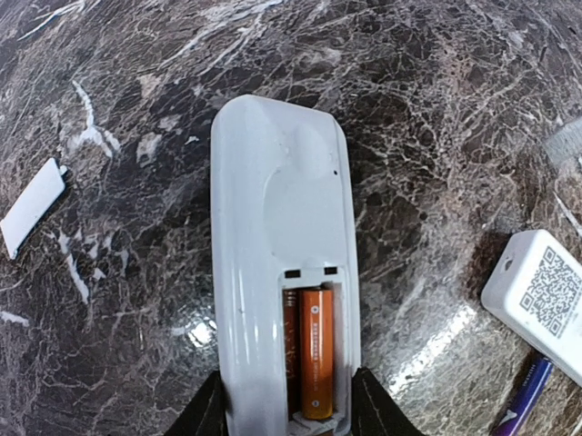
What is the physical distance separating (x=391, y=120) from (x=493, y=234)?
0.211 feet

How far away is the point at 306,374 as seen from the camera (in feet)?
0.284

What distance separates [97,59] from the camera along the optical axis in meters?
0.146

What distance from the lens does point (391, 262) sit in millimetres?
113

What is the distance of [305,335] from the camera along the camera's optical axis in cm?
8.8

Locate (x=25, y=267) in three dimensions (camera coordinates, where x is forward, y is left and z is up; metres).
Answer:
(0.133, 0.146, -0.027)

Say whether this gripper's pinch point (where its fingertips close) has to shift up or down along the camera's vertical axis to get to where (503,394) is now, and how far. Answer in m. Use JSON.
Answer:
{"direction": "down", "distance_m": 0.023}

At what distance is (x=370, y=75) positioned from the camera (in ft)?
0.407

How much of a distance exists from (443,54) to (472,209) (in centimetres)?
7.6

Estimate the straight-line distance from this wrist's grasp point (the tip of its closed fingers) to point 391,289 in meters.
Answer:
0.051

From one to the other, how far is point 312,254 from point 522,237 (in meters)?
0.084

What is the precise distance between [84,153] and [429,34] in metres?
0.185

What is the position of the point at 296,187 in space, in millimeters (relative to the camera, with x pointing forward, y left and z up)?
(90, -4, 9)

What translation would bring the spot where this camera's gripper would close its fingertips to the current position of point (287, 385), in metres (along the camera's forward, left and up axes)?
(-0.005, 0.001, 0.002)

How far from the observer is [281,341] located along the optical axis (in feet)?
0.265

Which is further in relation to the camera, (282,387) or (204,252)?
(204,252)

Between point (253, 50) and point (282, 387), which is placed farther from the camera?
point (253, 50)

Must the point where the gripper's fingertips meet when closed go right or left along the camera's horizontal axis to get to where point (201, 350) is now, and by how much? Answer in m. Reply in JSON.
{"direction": "left", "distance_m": 0.036}

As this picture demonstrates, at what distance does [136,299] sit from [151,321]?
0.012 metres

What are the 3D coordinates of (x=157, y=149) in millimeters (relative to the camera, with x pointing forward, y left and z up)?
(131, 57, 31)

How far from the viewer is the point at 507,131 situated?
113 millimetres

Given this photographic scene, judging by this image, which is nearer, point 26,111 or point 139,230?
point 139,230

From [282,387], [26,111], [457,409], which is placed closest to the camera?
[282,387]

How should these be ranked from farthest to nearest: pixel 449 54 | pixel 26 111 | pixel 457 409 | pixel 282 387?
1. pixel 26 111
2. pixel 449 54
3. pixel 457 409
4. pixel 282 387

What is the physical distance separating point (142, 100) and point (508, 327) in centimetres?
19.8

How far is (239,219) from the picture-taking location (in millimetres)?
83

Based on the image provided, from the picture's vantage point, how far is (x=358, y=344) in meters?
0.092
